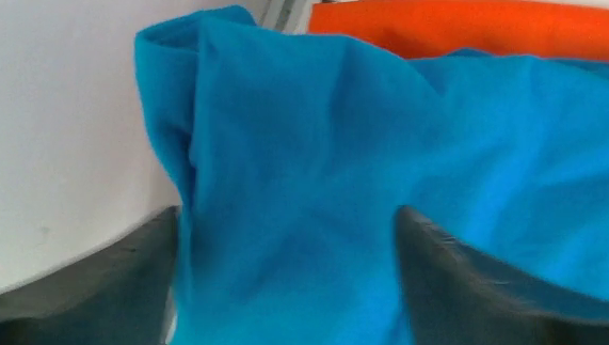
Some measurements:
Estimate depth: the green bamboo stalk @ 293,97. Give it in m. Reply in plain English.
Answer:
This photo doesn't show any green bamboo stalk.
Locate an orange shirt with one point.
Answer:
519,28
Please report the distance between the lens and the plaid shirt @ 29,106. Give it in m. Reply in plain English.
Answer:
I don't see any plaid shirt in this image.
